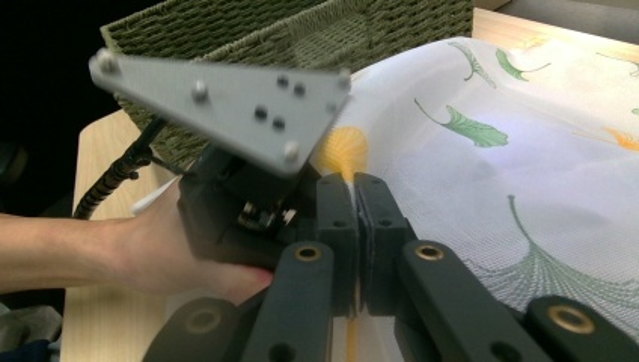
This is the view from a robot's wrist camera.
- Is distance camera to pixel x=537, y=174 smaller than 18 inches? Yes or no?
= Yes.
- Give me the range from the camera to pixel x=249, y=228. (Unit: inches)
= 5.8
- So how far away from us is pixel x=345, y=290 in this picture, in inches?
= 3.2
- Does the camera see pixel x=430, y=186 from a shorter distance than pixel x=223, y=225? Yes or no?
= No.
- From pixel x=345, y=290, how far is pixel x=430, y=186, in inches?
= 6.9
- Estimate, in the real 3D scene, the distance from pixel x=537, y=174 to pixel x=83, y=257. (Unit: inches)
= 12.2
- Checking: how far is pixel x=83, y=257 from my camera right now, in inches?
= 7.7
- How far from the camera would you say pixel x=107, y=315 is, in inches?
= 10.2
